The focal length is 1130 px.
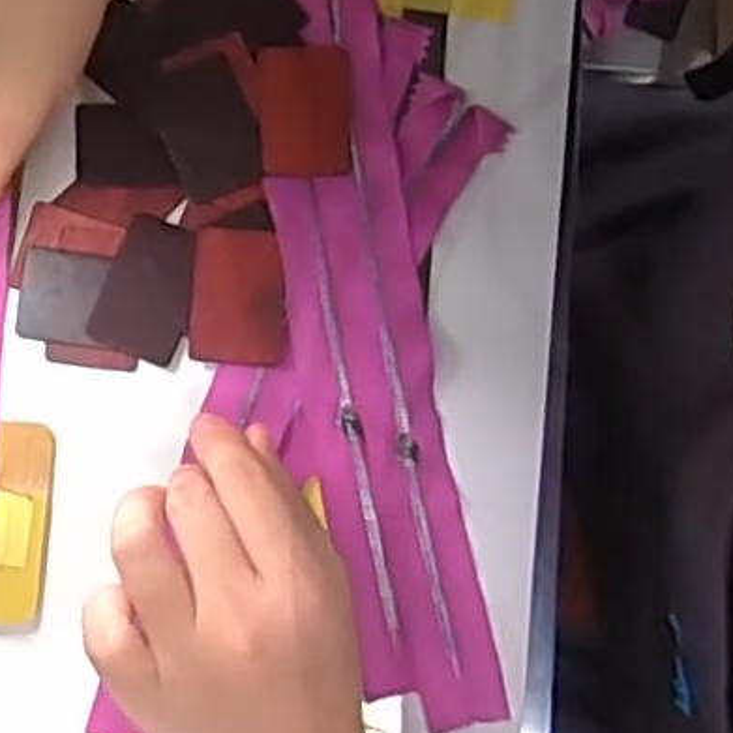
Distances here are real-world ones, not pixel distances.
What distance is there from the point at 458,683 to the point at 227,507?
141 millimetres

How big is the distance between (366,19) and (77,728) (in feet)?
0.949

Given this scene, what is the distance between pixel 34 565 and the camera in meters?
0.401

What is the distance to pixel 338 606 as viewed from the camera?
325 millimetres

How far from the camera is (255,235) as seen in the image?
42.6 centimetres

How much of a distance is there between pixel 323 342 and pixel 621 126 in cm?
27.5

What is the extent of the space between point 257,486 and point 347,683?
62 mm

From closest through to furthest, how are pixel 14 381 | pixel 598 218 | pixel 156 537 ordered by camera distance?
1. pixel 156 537
2. pixel 14 381
3. pixel 598 218

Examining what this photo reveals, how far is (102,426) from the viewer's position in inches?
16.29

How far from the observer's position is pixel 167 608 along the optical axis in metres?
0.316

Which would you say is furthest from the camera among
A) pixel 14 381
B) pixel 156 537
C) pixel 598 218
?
pixel 598 218

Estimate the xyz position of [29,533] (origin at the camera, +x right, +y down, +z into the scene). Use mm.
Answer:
(-122, 60, 400)

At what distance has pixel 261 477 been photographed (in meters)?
0.339

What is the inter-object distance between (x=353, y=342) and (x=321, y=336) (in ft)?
0.041

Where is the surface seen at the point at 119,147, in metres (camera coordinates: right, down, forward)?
(-0.096, -0.085, 0.428)

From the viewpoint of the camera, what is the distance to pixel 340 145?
43.6cm

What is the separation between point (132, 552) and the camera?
31.5 cm

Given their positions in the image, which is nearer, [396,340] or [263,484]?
[263,484]

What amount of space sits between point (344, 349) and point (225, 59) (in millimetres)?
122

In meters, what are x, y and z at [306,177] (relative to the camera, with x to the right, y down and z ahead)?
(-0.023, -0.073, 0.435)

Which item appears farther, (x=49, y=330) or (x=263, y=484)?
(x=49, y=330)

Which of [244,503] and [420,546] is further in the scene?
[420,546]

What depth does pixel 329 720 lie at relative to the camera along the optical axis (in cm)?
33.8
